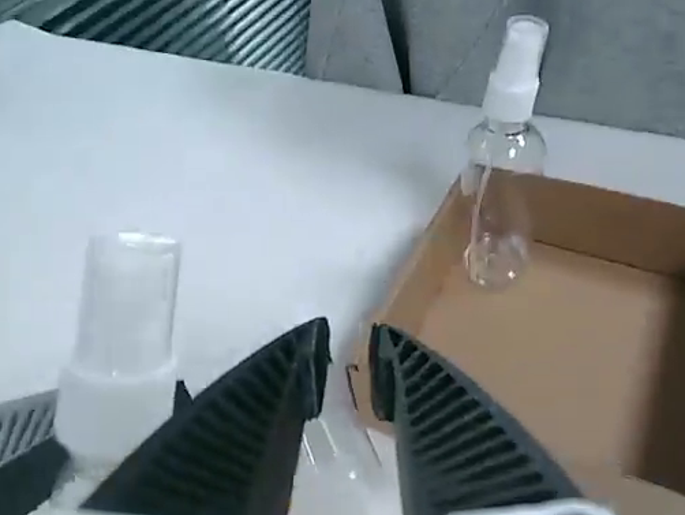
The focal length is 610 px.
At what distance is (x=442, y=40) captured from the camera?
0.45 meters

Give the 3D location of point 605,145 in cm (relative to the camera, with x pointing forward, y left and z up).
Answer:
(43.2, -18.8, 8.0)

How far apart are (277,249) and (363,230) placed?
0.06 metres

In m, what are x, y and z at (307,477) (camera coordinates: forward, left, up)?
(0.292, 0.016, -0.104)

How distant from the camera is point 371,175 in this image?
17.41 inches

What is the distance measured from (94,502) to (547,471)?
0.06m

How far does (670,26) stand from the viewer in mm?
358

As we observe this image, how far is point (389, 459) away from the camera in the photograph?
0.29m

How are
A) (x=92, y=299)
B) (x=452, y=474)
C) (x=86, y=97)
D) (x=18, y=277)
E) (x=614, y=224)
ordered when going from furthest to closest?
(x=86, y=97) > (x=18, y=277) > (x=614, y=224) > (x=92, y=299) > (x=452, y=474)

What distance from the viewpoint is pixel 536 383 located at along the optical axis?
1.016ft

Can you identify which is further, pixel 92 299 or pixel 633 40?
pixel 633 40

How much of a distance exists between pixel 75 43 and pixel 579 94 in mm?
501

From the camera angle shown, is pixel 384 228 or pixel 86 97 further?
pixel 86 97

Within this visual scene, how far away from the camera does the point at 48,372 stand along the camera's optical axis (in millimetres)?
353

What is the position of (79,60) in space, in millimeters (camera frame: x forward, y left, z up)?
(616, 255, 192)

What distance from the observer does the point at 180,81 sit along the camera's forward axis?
56.7 cm

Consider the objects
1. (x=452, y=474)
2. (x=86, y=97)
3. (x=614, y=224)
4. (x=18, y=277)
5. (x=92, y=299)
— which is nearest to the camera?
(x=452, y=474)

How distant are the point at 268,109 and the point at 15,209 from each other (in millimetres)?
204

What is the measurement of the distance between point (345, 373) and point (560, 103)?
0.26 metres

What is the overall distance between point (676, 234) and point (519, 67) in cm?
14.1

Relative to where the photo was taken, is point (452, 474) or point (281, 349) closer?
point (452, 474)

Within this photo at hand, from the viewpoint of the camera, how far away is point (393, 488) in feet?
0.93

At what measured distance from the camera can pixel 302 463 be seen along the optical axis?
297 mm
